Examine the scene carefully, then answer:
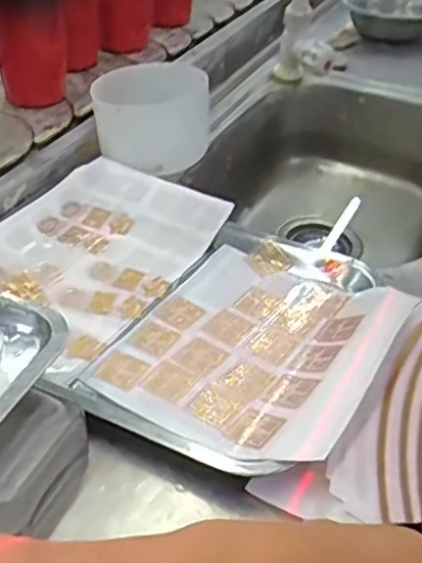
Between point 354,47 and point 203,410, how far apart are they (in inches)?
34.45

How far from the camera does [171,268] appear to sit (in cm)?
60.5

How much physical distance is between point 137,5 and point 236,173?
10.51 inches

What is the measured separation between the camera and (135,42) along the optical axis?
99.1 centimetres

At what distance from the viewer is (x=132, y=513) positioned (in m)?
0.401

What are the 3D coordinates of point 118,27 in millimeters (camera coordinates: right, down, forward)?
(-131, -352, 945)

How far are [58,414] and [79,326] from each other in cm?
13.5

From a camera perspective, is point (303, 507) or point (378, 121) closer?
point (303, 507)

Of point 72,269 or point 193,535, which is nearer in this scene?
point 193,535

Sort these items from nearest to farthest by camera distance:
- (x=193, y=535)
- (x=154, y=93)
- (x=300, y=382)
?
(x=193, y=535) → (x=300, y=382) → (x=154, y=93)

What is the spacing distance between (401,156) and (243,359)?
2.085 ft

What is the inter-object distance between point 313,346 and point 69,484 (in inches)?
8.72

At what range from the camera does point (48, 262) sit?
592mm

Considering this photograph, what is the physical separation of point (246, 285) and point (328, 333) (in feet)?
0.317

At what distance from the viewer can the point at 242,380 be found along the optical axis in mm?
495

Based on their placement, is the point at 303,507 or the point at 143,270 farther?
the point at 143,270

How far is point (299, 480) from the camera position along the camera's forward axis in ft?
1.388

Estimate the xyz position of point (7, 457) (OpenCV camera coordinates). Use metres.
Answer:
(-0.120, 0.104, 0.373)

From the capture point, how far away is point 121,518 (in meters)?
0.397

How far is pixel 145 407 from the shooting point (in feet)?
1.521

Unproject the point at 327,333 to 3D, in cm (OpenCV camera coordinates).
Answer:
(9.4, 4.3, 53.8)

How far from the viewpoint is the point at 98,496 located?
16.23 inches

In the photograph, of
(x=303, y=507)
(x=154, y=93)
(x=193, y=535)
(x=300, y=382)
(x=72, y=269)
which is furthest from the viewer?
(x=154, y=93)
